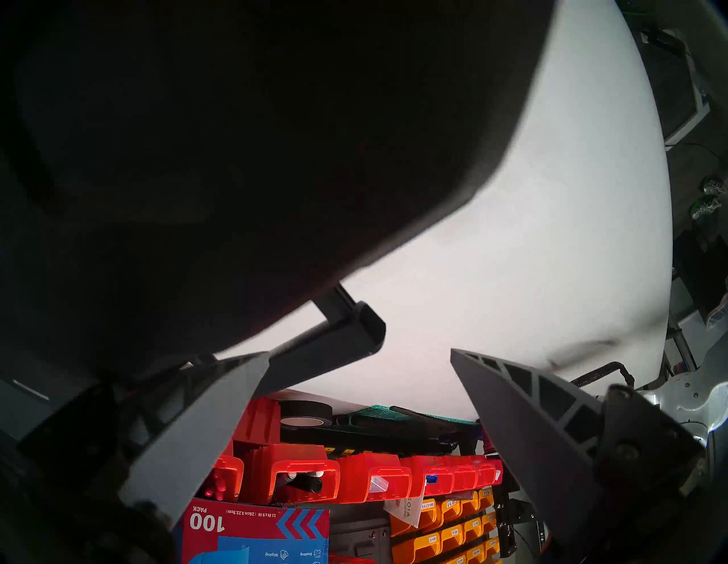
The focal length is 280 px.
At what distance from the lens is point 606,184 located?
143 millimetres

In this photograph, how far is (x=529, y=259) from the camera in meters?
0.196

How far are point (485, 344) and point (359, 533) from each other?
50.9 cm

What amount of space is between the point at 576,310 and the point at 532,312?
0.054m

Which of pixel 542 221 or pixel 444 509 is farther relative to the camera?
pixel 444 509

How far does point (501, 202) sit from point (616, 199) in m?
0.085

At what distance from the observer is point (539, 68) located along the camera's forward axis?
0.099m

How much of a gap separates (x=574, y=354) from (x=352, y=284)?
360mm

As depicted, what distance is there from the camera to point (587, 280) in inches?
8.59

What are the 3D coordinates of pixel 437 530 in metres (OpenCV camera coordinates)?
(0.195, 0.626, 0.588)

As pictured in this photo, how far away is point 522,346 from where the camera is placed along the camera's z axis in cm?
31.6

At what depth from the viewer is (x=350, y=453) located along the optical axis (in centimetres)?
67.4

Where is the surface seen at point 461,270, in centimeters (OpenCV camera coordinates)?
(7.6, -0.7, 20.3)

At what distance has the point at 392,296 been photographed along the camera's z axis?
0.741 feet

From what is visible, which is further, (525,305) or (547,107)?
(525,305)

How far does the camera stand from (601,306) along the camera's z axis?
256 mm

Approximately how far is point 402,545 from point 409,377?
44.4 centimetres

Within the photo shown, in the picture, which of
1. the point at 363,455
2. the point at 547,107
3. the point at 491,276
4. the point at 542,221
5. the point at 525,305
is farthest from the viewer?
the point at 363,455

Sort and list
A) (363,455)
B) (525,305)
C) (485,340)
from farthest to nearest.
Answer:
(363,455) > (485,340) > (525,305)

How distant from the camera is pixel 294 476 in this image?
1.064 ft

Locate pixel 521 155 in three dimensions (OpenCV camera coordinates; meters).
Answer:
(0.084, -0.064, 0.132)

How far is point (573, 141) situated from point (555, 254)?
0.304ft
